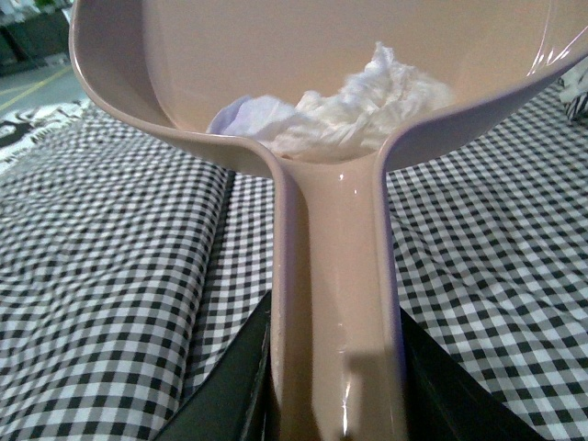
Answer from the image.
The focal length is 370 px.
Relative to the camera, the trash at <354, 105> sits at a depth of 15 cm.
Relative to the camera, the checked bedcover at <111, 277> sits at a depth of 44 cm.
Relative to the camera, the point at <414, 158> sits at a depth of 11 cm.
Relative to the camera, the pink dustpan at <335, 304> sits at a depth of 9 cm.
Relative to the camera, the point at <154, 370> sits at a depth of 35 cm.
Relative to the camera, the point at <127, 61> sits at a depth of 18 cm.
